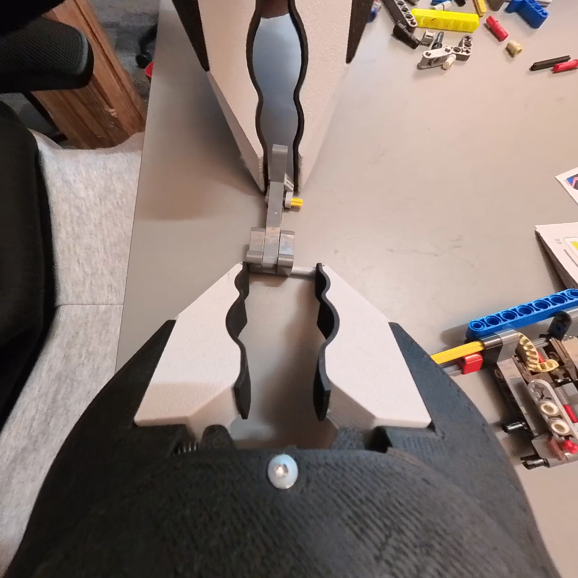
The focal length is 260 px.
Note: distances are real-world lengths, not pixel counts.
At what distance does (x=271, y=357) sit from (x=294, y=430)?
0.125 feet

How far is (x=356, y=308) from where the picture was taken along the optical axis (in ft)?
0.328

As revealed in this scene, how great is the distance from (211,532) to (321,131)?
16.5cm

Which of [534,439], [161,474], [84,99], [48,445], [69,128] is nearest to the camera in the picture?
[161,474]

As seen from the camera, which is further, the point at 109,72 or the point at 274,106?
the point at 109,72

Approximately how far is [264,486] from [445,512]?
0.032m

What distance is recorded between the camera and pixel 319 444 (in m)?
0.131

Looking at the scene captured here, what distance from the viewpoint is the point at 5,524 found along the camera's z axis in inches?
6.21

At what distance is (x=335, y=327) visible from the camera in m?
0.092

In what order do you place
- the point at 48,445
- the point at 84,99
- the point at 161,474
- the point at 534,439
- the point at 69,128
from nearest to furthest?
the point at 161,474 < the point at 534,439 < the point at 48,445 < the point at 84,99 < the point at 69,128

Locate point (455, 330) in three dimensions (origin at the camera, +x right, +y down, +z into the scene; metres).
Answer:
(0.094, 0.024, 0.150)

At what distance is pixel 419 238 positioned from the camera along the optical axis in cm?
16.6

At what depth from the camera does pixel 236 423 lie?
0.132 meters

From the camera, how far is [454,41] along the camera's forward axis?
0.710 ft

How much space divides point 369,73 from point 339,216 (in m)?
0.129

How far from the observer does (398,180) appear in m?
0.177

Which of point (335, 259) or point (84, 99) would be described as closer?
point (335, 259)

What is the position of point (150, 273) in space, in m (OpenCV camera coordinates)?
(-0.082, -0.009, 0.152)

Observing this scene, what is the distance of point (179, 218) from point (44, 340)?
5.27 inches

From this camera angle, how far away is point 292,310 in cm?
14.9

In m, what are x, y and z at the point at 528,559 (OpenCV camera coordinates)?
(0.039, 0.045, 0.044)

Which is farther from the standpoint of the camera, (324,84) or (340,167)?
(340,167)

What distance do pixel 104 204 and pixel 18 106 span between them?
52.10 inches
